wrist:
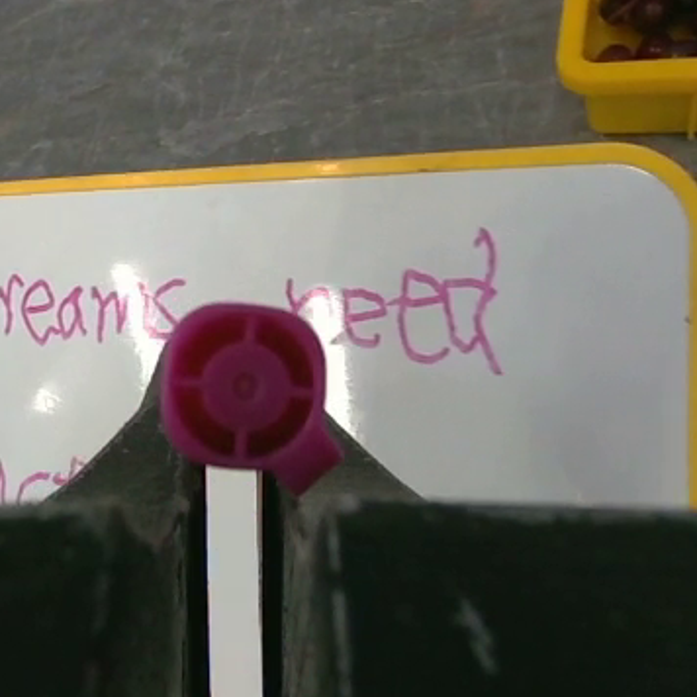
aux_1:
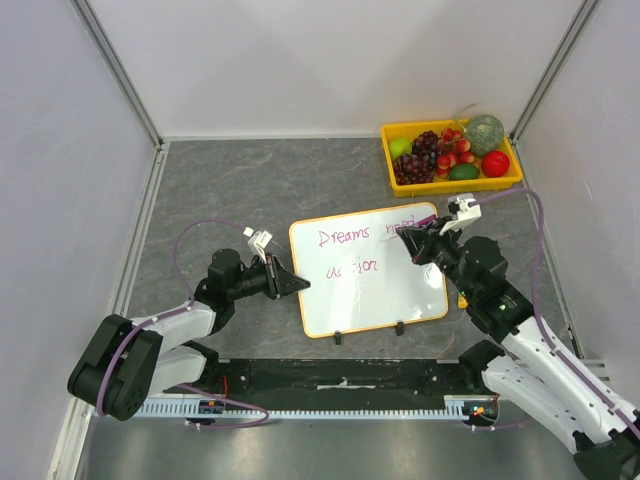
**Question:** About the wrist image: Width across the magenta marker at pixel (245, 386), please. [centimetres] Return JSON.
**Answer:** {"estimate_cm": 1.5}

